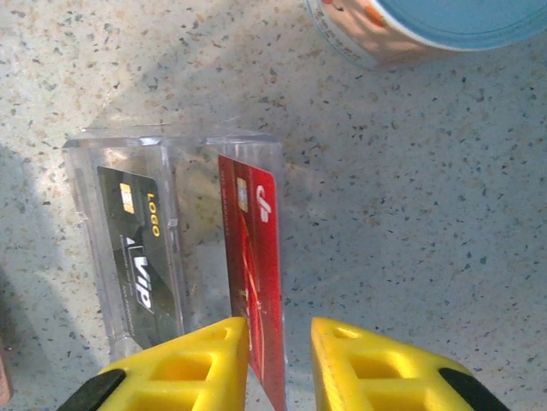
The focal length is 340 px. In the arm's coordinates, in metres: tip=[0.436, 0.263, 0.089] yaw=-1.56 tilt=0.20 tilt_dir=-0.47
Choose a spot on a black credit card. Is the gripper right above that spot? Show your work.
Black credit card: pixel (137, 249)
Where the gripper would land: (274, 300)
Offset right in the image ≈ -0.051 m
Offset up in the image ≈ 0.009 m
Image right, in the arm's axes = (cos(yaw), sin(yaw)) = (cos(-1.56), sin(-1.56)) = (0.011, -1.000)
Image up, in the arm's axes = (-sin(yaw), cos(yaw)) = (1.000, 0.011)
Move = offset right × image right + offset up × image up = -0.051 × (0.011, -1.000) + 0.009 × (1.000, 0.011) = (0.008, 0.051) m
New position = tip + move = (0.436, 0.263) + (0.008, 0.051) = (0.444, 0.314) m
Length of the move = √(0.008² + 0.051²) = 0.052 m
Lined up (within 0.02 m)? 0.052 ≥ 0.02, so no
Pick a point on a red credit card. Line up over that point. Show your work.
Red credit card: pixel (255, 257)
Where the gripper would land: (274, 300)
Offset right in the image ≈ -0.006 m
Offset up in the image ≈ 0.014 m
Image right, in the arm's axes = (cos(yaw), sin(yaw)) = (cos(-1.56), sin(-1.56)) = (0.011, -1.000)
Image up, in the arm's axes = (-sin(yaw), cos(yaw)) = (1.000, 0.011)
Move = offset right × image right + offset up × image up = -0.006 × (0.011, -1.000) + 0.014 × (1.000, 0.011) = (0.014, 0.006) m
New position = tip + move = (0.436, 0.263) + (0.014, 0.006) = (0.450, 0.269) m
Length of the move = √(0.014² + 0.006²) = 0.015 m
Lined up before the move (within 0.02 m)? 0.015 < 0.02, so yes
